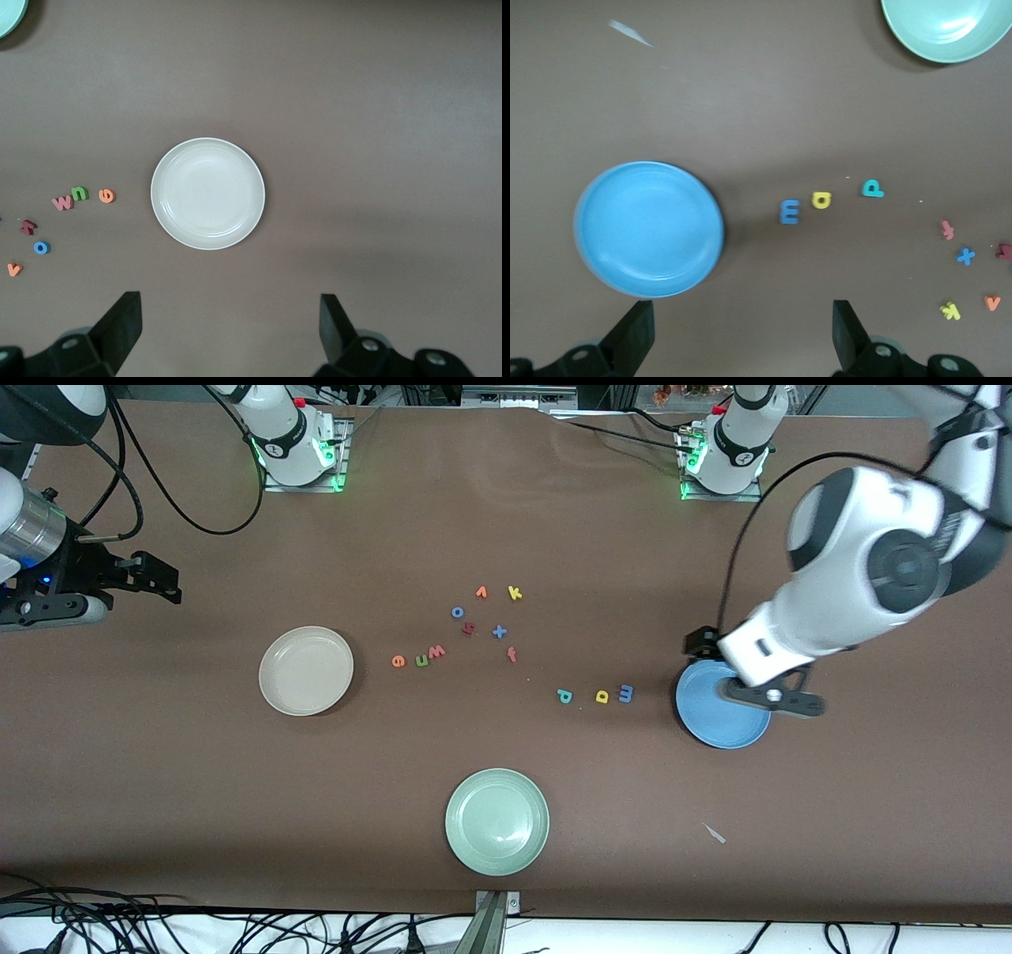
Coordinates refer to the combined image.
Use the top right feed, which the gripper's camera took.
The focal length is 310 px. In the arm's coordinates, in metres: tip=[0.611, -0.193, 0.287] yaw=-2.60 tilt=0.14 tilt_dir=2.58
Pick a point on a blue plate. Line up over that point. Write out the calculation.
Blue plate: at (649, 229)
Going straight down, the gripper lands at: (743, 192)
Offset right in the image ≈ -0.137 m
Offset up in the image ≈ -0.048 m
Image right, in the arm's axes = (cos(yaw), sin(yaw)) = (cos(-2.60), sin(-2.60)) = (-0.857, -0.516)
Image up, in the arm's axes = (-sin(yaw), cos(yaw)) = (0.516, -0.857)
Move = offset right × image right + offset up × image up = -0.137 × (-0.857, -0.516) + (-0.048) × (0.516, -0.857) = (0.093, 0.112) m
New position = tip + move = (0.611, -0.193) + (0.093, 0.112) = (0.704, -0.081) m
Distance to move = √(0.093² + 0.112²) = 0.146 m
Lined up before the move (within 0.02 m)? 0.146 ≥ 0.02, so no
